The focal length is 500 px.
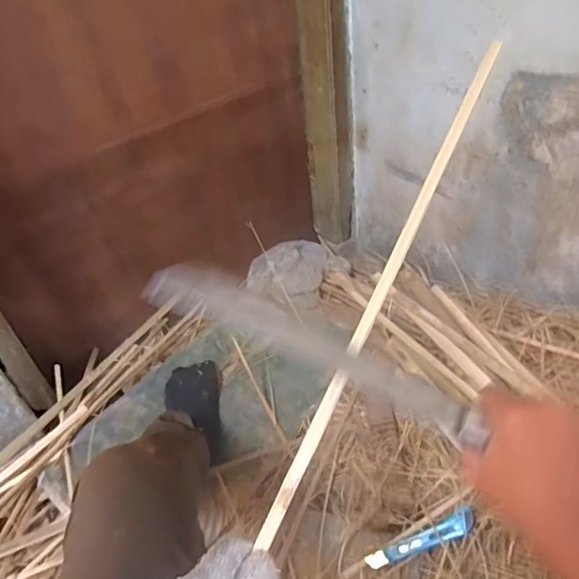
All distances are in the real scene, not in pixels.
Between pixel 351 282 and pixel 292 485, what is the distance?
0.932 metres

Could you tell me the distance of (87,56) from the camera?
2.854ft

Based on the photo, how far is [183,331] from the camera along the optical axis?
47.11 inches

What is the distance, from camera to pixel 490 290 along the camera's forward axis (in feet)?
3.531

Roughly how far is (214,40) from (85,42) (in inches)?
9.87

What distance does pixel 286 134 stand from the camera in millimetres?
1182

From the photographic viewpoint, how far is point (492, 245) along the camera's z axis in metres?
1.030

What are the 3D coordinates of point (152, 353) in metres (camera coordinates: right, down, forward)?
(-0.313, 0.146, 1.133)

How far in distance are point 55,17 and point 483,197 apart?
2.717 ft

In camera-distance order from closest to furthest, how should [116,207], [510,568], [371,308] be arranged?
[371,308] < [510,568] < [116,207]

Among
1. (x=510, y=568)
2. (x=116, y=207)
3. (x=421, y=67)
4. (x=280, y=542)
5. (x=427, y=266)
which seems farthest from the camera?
(x=427, y=266)

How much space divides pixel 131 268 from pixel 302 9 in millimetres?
671

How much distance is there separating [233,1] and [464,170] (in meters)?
0.559

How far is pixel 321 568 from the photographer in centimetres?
75.1

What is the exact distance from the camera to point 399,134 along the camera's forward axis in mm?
1101

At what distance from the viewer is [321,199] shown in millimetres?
1331

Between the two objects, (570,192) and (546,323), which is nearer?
(570,192)

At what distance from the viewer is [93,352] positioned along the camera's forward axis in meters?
1.140

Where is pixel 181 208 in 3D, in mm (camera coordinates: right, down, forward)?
(-246, -184, 1132)

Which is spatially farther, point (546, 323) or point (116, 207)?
point (116, 207)

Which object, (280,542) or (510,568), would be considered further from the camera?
(280,542)

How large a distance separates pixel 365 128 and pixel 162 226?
530 mm

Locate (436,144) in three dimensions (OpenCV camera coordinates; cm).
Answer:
(30.0, -29.7, 101.4)
